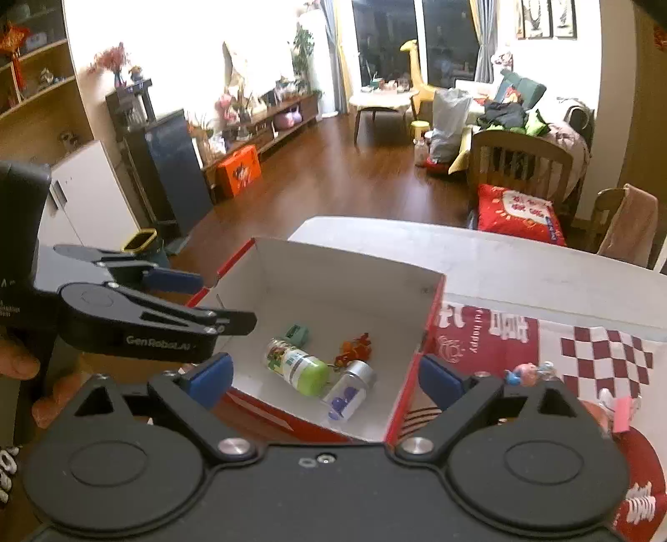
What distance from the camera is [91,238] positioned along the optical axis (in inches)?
55.35

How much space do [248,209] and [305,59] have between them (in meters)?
2.79

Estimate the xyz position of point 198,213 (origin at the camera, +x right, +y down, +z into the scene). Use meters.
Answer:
(-0.987, -0.559, 2.205)

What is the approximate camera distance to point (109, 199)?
1.47 m

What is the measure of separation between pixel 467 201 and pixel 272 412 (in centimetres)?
215.7

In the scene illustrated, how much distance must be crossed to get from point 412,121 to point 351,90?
4.433 feet

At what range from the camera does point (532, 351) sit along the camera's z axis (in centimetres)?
35.4

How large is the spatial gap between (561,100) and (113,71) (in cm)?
295.6

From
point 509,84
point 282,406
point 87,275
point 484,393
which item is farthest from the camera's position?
point 509,84

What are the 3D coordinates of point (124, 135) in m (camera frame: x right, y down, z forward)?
(-1.374, -1.023, 1.601)

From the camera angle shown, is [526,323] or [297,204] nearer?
[526,323]

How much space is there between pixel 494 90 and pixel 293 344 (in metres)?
4.13

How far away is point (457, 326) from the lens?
0.41 metres

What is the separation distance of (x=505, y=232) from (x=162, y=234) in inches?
85.13

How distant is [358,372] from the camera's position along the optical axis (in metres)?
0.33

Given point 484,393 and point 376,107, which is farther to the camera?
point 376,107

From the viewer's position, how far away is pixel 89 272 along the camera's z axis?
0.481ft

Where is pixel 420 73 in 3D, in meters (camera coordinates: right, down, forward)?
(1.312, -2.992, 3.499)

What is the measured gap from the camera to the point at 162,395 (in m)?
0.07

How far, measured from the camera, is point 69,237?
1.26 metres

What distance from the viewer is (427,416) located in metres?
0.32

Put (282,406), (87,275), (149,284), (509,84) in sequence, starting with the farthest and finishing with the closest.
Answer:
(509,84), (282,406), (149,284), (87,275)

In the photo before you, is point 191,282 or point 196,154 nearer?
point 191,282
